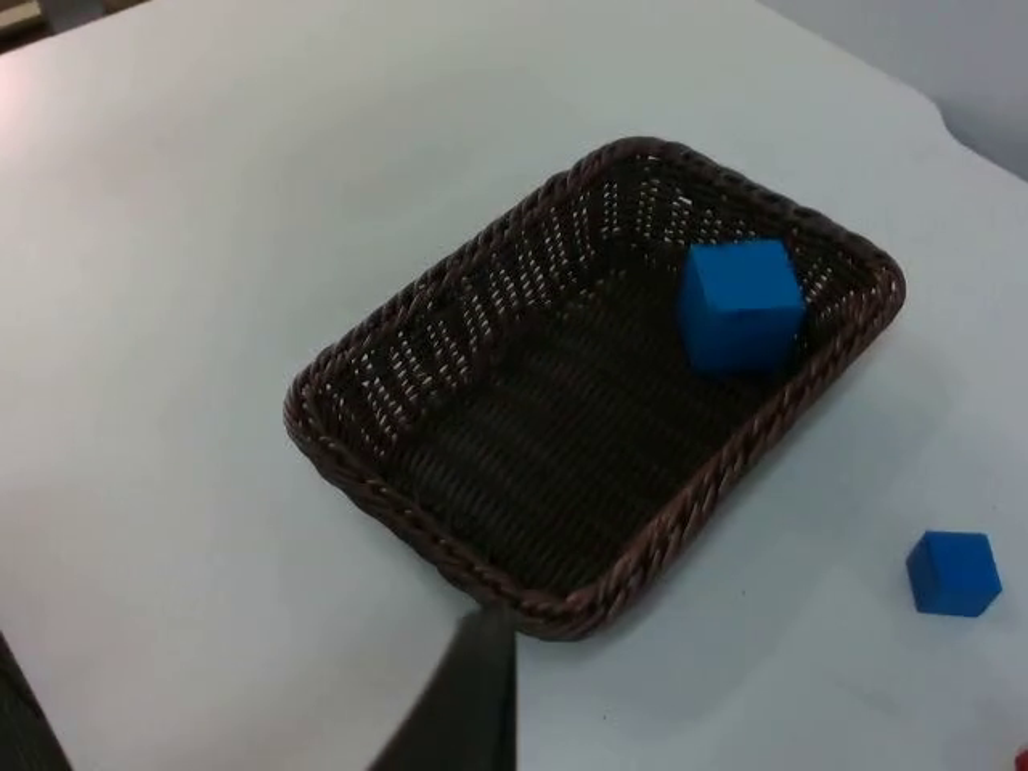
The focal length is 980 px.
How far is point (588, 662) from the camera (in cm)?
44.9
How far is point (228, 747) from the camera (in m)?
0.424
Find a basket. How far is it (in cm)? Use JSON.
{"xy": [436, 285], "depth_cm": 50.0}
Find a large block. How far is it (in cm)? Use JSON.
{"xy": [739, 305], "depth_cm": 49.7}
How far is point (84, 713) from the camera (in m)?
0.433
